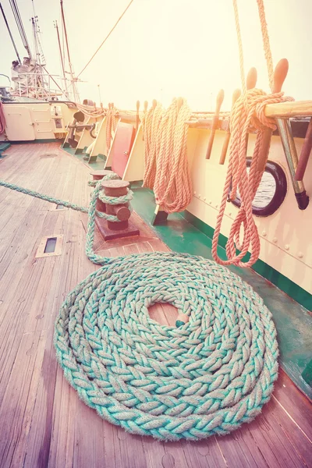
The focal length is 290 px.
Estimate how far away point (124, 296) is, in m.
1.364
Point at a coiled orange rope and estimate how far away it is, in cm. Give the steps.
Position in the image: (168, 155)
Edge pixels: (170, 212), (173, 99)
Apparent size = sqrt((173 - 170)^2 + (212 - 99)^2) = 113 px
Physical size: about 75.6 cm
Distance = focal length * physical size / apparent size = 290 * 75.6 / 113 = 194.0 cm
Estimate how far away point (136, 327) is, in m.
1.200
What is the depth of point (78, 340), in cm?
114.6
